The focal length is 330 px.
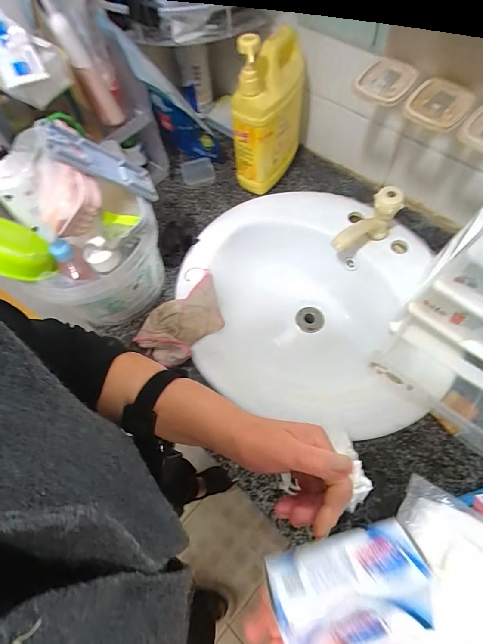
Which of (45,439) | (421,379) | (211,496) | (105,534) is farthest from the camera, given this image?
(211,496)

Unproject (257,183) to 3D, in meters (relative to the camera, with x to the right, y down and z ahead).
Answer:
(0.032, -0.276, 0.656)

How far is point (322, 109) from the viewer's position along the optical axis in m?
0.652

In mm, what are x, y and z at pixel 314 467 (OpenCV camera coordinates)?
(55, 109, 247)

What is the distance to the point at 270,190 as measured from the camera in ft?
2.226

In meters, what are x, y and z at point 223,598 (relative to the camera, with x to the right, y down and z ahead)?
(-0.056, 0.840, 1.003)

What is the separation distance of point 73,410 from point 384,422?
41.1 cm

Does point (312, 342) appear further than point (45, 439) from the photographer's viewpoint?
Yes

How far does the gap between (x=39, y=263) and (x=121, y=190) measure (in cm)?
14.9

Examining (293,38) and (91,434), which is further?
(293,38)

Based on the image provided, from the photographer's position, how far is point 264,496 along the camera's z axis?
0.458 m

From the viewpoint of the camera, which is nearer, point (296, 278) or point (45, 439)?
point (45, 439)

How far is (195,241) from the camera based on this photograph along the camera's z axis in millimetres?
629

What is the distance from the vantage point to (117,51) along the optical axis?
1.856 feet

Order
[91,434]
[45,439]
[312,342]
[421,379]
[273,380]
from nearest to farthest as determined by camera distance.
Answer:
1. [45,439]
2. [91,434]
3. [421,379]
4. [273,380]
5. [312,342]

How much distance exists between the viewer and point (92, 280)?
47.7 cm

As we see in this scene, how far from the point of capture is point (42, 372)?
224mm

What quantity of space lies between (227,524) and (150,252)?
0.984 meters

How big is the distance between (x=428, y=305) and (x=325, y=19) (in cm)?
47.1

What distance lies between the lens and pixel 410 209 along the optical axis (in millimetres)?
649

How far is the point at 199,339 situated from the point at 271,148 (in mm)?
362

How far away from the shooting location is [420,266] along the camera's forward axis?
60.9 cm

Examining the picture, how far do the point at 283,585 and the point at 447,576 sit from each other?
0.222m
